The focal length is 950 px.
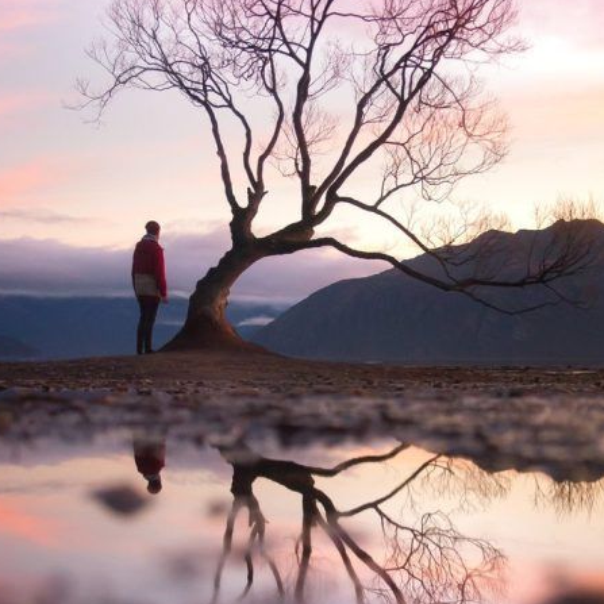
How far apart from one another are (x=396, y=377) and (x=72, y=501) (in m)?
12.0

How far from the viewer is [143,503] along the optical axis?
127 inches

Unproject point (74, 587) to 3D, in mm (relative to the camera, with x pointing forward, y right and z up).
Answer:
(2116, -500, -628)

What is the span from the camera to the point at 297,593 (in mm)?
2084

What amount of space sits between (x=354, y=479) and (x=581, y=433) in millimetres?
2046

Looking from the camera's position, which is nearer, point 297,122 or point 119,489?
point 119,489

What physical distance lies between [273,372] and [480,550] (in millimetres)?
12574

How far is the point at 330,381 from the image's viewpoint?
13131mm

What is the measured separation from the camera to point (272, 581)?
2.16m

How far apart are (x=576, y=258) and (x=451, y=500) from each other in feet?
57.8

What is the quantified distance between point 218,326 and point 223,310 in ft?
2.95

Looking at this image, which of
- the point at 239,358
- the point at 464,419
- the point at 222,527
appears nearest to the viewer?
the point at 222,527

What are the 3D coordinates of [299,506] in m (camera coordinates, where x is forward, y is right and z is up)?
(3.19, -0.01, -0.68)

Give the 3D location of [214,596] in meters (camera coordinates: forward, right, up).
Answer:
(2.06, -0.19, -0.63)

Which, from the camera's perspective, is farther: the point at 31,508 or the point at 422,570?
the point at 31,508

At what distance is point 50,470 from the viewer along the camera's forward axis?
4.03 metres

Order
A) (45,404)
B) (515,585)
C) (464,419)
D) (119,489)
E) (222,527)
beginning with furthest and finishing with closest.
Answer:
1. (45,404)
2. (464,419)
3. (119,489)
4. (222,527)
5. (515,585)

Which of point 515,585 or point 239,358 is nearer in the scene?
point 515,585

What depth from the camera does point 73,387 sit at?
10676mm

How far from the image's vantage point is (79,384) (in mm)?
11422

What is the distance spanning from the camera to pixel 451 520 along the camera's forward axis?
2875 mm

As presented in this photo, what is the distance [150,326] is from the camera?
18.8 m

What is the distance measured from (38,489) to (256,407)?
12.4ft
